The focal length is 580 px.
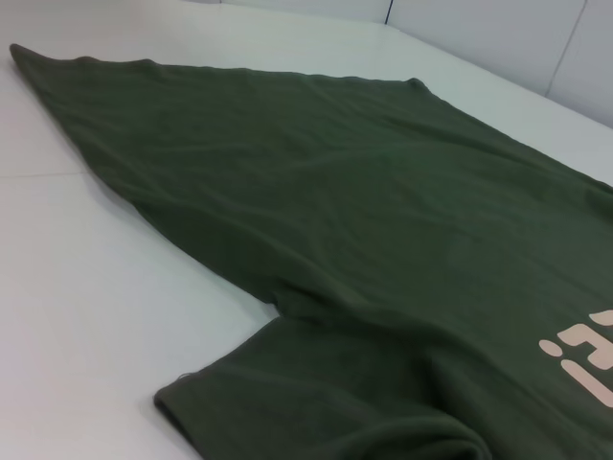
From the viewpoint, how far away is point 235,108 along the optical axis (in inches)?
22.08

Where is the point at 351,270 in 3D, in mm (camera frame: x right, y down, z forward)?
(31, 22, 358)

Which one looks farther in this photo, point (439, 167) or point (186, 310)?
point (439, 167)

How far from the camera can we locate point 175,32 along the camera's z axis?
0.77 meters

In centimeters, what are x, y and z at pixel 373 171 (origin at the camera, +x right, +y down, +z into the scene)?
(6.3, -5.5, 50.5)

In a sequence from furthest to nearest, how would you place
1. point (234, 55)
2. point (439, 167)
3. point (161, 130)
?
point (234, 55), point (439, 167), point (161, 130)

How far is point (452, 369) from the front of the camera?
0.28 m

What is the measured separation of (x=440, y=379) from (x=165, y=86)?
0.41m

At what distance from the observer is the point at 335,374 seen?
0.900ft

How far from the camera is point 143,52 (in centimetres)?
66.0

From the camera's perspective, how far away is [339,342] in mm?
295

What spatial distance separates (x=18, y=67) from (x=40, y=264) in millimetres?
298

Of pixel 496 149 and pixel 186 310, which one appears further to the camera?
pixel 496 149

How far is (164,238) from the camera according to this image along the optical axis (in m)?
0.35

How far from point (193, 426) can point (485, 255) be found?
10.20 inches

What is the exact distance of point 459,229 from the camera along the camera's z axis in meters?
0.44

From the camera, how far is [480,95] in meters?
0.88

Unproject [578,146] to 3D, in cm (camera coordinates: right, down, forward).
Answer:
(35.6, -11.3, 75.6)

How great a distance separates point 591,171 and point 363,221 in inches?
15.18

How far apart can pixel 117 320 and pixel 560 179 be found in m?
0.46

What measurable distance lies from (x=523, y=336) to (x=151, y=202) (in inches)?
9.31

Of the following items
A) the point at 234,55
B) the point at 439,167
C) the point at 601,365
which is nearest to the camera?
the point at 601,365

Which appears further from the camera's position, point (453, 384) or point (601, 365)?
point (601, 365)
